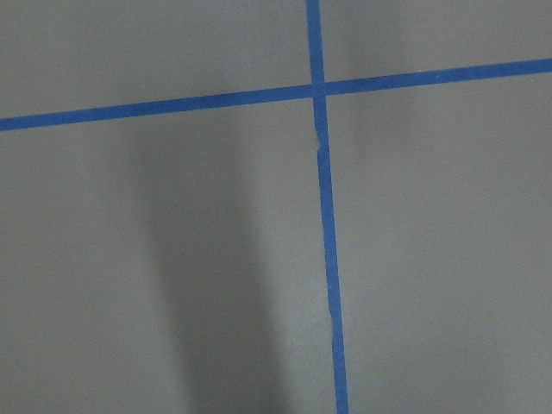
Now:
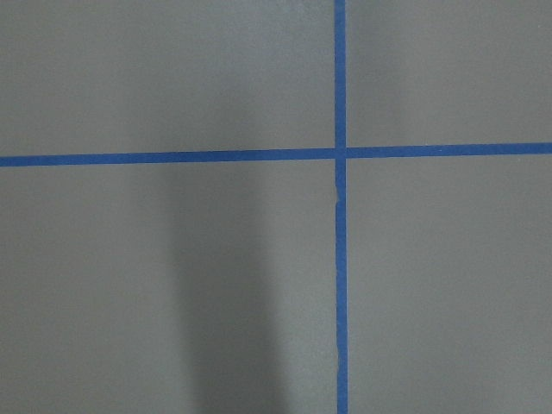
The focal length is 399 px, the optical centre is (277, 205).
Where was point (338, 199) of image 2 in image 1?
[320, 145]
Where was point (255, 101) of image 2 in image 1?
[213, 35]
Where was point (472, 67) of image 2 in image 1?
out of view
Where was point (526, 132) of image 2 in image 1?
[539, 46]
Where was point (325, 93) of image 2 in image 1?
[295, 18]
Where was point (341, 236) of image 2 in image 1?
[327, 188]
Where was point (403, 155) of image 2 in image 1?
[393, 86]
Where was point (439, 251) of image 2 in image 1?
[440, 197]
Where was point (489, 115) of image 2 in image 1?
[494, 28]
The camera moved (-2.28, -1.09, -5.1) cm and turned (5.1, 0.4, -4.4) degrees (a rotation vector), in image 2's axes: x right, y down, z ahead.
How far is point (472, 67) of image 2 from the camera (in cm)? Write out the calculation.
Match in image 1: out of view, so can't triangulate
Depth ≈ 35.8 cm
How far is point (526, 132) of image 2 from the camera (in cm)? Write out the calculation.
Match in image 1: (539, 46)
Lens distortion: small
Without the rotation = (539, 46) rotated by (-5.1, -0.4, 4.4) degrees = (537, 106)
Parallax in y = 106 - 132 = -26 px
Pixels from centre = 106 - 205 = -99 px
Depth = (focal length · move down - pixels from centre · move ahead) / parallax = (399 · (-1.09) - (-99) · (-5.1)) / (-26) = (-434.91 - 504.9) / (-26) = -939.81 / (-26) = 36.1 cm
